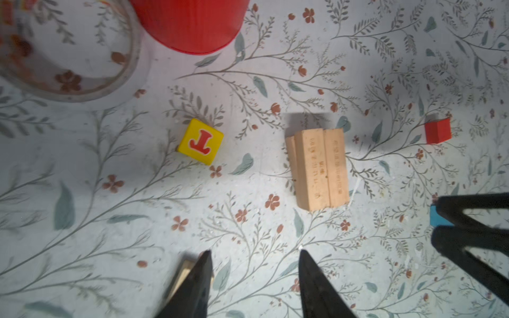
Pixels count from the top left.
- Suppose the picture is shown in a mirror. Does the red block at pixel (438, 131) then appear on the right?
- No
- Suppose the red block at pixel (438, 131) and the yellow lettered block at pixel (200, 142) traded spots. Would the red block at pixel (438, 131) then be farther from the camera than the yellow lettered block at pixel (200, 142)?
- No
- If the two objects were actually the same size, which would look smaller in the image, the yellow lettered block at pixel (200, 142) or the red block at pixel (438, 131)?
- The red block
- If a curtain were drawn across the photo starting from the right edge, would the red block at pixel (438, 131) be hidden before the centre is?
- Yes
